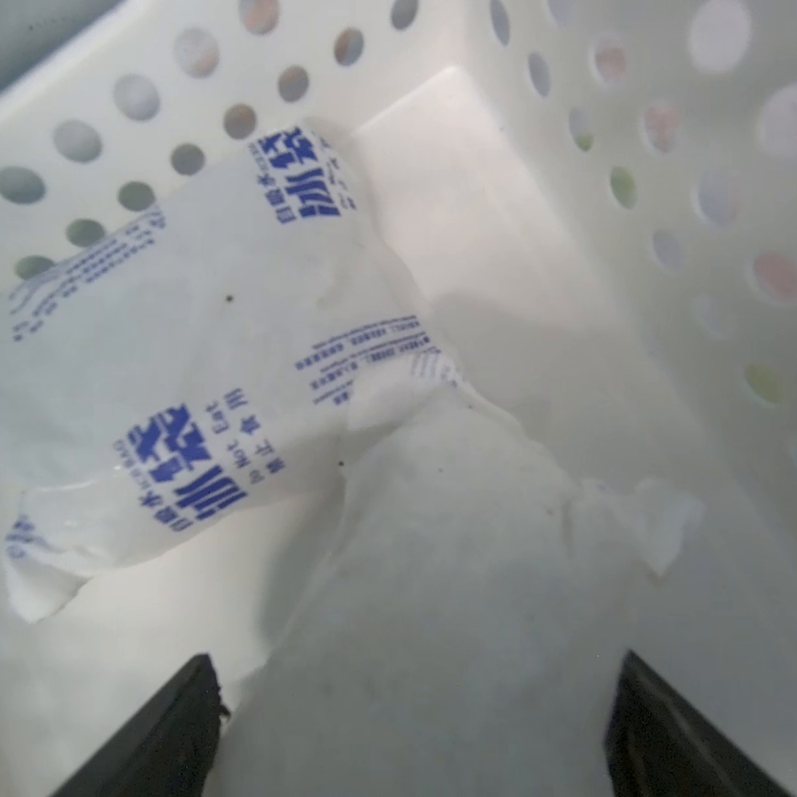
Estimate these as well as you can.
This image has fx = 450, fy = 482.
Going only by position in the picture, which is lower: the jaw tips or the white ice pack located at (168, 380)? The jaw tips are lower in the picture.
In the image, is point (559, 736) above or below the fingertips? Point (559, 736) appears below the fingertips in the image.
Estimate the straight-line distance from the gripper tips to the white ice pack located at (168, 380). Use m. About 0.073 m straight-line.
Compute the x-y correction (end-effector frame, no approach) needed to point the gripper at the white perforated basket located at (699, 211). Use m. Jog 0.055 m to the right and 0.082 m up.
